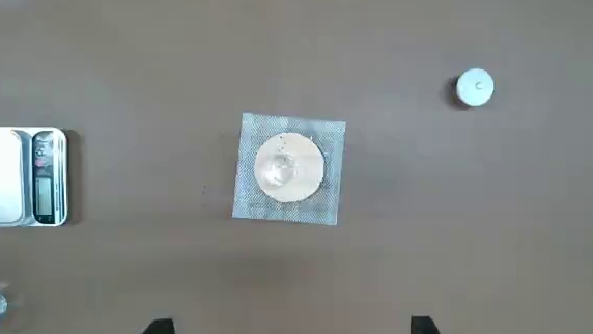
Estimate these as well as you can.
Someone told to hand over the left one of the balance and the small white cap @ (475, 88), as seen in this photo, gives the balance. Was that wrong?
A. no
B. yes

A

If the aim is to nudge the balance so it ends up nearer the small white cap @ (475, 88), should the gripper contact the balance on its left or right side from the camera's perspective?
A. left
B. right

A

